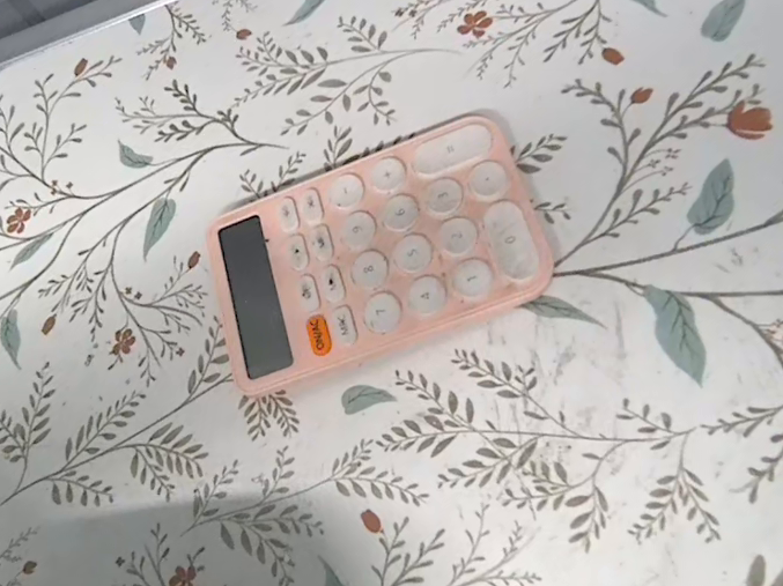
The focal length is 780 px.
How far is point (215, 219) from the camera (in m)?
0.389
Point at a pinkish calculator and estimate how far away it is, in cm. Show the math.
Position in the image: (393, 249)
Opposite edges: (221, 312), (530, 196)
Apparent span = sqrt((530 - 221)^2 + (312 - 196)^2) = 330 px
Real span ≈ 14.2 cm
Depth = focal length * real span / apparent span = 780 * 14.2 / 330 = 33.6 cm
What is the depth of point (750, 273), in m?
0.296
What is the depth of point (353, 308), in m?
0.332
